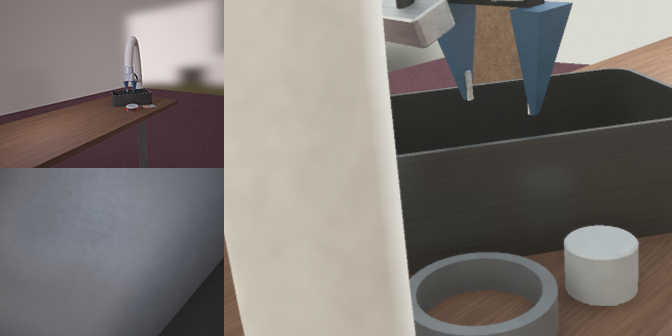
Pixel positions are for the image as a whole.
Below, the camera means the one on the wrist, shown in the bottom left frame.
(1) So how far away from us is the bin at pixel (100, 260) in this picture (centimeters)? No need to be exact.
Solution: 16 cm
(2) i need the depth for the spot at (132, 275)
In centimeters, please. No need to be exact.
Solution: 17 cm
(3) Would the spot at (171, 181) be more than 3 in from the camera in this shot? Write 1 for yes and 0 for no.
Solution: 1
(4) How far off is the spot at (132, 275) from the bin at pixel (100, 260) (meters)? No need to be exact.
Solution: 0.03 m
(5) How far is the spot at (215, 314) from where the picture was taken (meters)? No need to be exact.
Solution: 0.15 m
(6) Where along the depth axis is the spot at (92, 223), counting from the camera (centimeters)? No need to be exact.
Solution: 16 cm
